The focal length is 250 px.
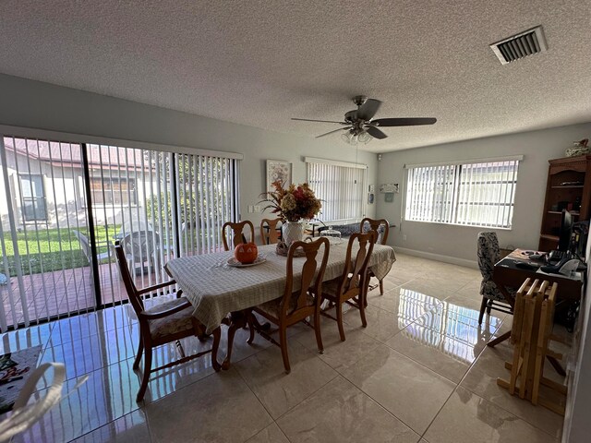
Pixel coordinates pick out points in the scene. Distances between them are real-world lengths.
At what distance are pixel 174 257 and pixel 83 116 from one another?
1845mm

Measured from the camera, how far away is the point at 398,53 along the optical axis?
1.86 meters

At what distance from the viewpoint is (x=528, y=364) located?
175 centimetres

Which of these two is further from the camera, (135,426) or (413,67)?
(413,67)

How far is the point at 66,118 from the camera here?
257cm

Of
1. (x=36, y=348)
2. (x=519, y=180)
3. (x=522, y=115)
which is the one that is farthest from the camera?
(x=519, y=180)

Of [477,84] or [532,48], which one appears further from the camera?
[477,84]

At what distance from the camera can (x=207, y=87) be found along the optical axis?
2510 mm

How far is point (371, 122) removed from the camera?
2.54m

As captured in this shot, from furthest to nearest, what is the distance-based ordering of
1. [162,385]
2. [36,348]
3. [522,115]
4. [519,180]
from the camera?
[519,180], [522,115], [36,348], [162,385]

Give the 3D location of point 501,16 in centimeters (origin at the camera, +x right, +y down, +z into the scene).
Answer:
(121, -121, 147)

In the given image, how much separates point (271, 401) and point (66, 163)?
301 cm

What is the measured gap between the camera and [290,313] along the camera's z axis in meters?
2.05

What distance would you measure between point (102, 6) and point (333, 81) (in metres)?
1.71

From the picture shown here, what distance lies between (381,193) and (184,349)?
5241 mm

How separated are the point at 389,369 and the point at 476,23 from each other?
249 cm

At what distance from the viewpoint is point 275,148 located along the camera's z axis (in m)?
4.27

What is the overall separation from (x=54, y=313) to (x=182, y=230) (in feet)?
5.06

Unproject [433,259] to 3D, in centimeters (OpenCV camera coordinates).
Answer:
(286, 79, 519)

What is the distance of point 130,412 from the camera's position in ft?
5.33

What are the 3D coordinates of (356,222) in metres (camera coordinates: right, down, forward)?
(1.41, 0.03, 5.77)

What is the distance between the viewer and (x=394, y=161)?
573 cm

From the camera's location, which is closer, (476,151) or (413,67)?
(413,67)
